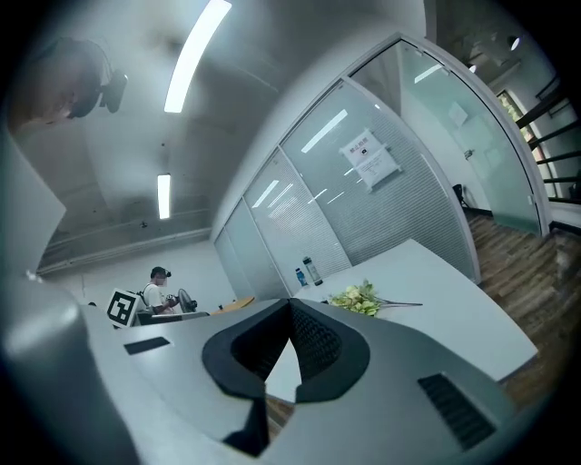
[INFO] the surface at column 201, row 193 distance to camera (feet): 11.1
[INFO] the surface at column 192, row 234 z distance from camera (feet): 11.0
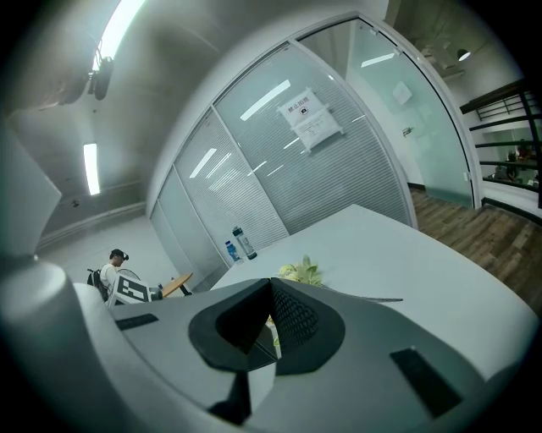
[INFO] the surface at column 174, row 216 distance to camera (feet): 6.8
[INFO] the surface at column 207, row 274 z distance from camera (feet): 7.1
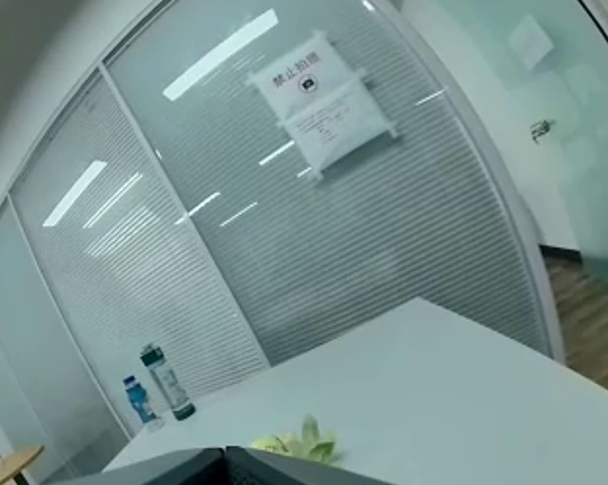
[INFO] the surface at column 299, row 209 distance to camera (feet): 3.7
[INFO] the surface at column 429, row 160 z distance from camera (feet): 3.5
